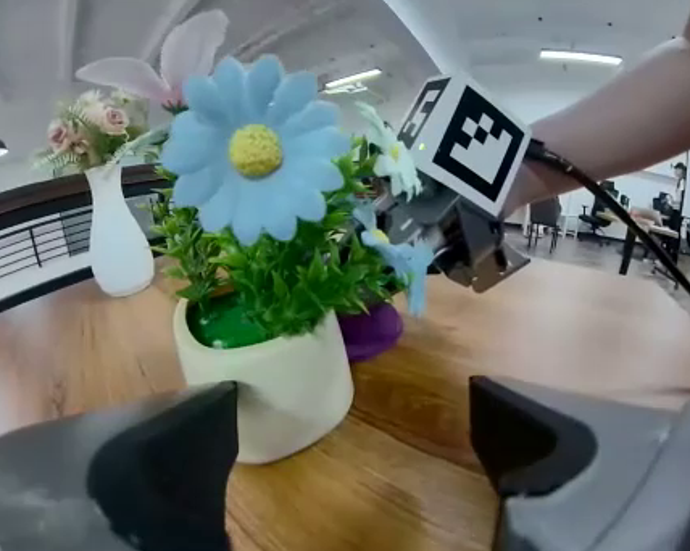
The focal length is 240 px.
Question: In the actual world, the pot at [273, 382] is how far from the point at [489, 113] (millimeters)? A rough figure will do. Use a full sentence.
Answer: The direct distance between the pot at [273, 382] and the point at [489, 113] works out to 183 mm.

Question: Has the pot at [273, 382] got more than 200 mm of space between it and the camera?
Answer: Nope.

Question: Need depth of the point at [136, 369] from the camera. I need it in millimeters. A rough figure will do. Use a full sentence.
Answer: Along the camera's viewing axis, the point at [136, 369] is 182 mm out.

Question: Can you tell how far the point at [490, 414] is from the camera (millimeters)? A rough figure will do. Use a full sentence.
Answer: The scene depth at the point at [490, 414] is 64 mm.

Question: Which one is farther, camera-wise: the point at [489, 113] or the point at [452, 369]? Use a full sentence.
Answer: Of the point at [489, 113] and the point at [452, 369], the camera is farther from the point at [452, 369].

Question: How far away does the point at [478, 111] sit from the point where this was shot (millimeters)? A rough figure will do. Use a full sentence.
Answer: As far as I can tell, the point at [478, 111] is 111 mm from the camera.

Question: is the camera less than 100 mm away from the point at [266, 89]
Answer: Yep.

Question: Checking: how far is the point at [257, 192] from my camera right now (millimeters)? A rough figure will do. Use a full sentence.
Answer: From the viewpoint of this photo, the point at [257, 192] is 69 mm away.

